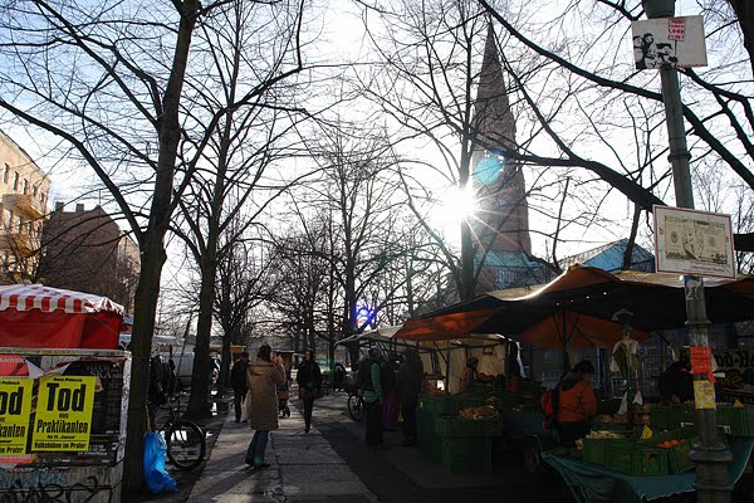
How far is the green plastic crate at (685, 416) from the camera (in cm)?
759.0
